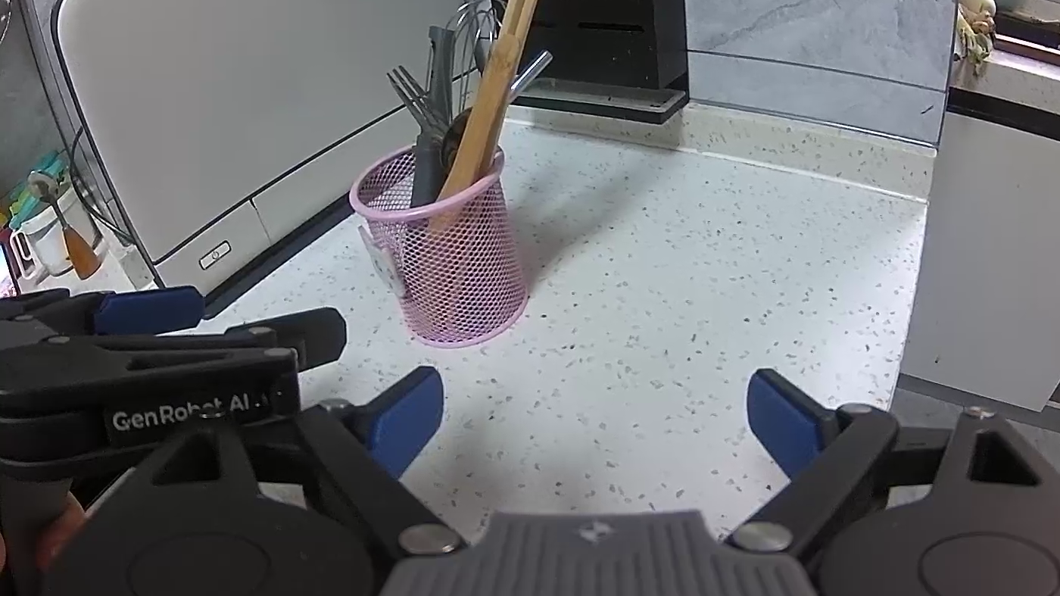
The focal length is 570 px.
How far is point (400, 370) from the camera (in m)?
0.31
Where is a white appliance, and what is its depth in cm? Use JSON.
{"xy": [225, 57], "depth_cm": 32.9}
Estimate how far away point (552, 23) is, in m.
0.45
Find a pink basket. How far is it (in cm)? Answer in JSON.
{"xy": [447, 258], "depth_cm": 28.9}
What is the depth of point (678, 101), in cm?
45.1
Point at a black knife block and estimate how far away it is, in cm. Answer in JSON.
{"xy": [612, 5], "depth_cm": 40.6}
